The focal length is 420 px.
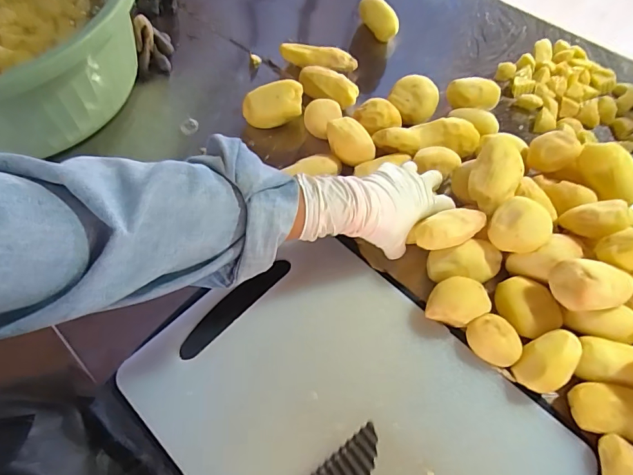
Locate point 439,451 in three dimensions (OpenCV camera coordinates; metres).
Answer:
(0.113, 0.197, 0.386)

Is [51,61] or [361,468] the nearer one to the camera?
[361,468]

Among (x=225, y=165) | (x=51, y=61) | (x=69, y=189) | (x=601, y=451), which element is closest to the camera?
(x=69, y=189)

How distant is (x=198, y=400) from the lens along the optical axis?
41.3cm

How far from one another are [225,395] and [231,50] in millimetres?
574

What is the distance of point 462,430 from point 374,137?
14.26 inches

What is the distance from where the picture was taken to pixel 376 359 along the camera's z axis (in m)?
0.427

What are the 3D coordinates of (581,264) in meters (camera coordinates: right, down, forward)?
(0.257, 0.027, 0.405)

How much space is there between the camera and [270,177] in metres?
0.340

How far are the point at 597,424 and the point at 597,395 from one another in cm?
2.6

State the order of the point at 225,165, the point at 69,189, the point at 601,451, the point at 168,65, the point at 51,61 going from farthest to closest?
the point at 168,65
the point at 51,61
the point at 601,451
the point at 225,165
the point at 69,189

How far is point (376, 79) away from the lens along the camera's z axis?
0.695 meters

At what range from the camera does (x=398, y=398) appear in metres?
0.408

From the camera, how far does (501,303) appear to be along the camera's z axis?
1.466ft

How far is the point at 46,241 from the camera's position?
0.776 feet

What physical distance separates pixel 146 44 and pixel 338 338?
21.96 inches

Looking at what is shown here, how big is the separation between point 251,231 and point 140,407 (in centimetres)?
22.5

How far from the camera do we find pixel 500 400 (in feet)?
1.345

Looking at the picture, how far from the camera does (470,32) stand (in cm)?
73.1

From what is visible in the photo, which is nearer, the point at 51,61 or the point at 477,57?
the point at 51,61

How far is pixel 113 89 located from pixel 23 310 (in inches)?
17.45

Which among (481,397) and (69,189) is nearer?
(69,189)

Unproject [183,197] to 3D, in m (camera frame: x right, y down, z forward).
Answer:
(-0.096, -0.029, 0.301)
